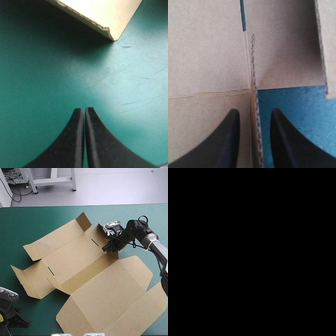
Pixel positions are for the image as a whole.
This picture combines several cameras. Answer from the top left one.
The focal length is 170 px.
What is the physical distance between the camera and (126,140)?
18.4cm

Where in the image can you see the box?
(111,17)

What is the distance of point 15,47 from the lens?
19.9 centimetres

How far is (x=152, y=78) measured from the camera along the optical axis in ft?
0.606

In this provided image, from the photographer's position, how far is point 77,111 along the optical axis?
110 millimetres

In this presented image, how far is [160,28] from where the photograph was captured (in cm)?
18.7

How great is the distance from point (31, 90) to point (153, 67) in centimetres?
13.6

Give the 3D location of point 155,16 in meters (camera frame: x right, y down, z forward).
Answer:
(0.078, -0.074, 0.187)

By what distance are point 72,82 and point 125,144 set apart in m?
0.085

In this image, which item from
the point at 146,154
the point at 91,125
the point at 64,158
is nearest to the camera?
the point at 64,158

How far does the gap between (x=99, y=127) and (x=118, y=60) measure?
0.113 meters

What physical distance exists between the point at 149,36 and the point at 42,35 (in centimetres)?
11.9

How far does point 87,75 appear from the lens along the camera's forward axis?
0.626ft

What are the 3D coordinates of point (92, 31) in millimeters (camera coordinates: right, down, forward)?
(9, -59, 192)

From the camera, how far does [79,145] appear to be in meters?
0.076

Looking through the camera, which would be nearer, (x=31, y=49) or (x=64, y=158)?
(x=64, y=158)

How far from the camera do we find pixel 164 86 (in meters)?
0.183

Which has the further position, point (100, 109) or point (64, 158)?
point (100, 109)
